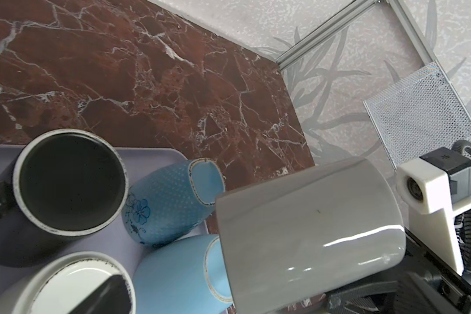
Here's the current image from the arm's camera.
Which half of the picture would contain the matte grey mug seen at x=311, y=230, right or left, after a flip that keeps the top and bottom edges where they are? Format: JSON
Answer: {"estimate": "left"}
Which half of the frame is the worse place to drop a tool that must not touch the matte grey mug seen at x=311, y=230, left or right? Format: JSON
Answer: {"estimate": "right"}
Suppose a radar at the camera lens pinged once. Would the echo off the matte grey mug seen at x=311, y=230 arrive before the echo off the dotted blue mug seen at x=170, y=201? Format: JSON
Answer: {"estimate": "yes"}
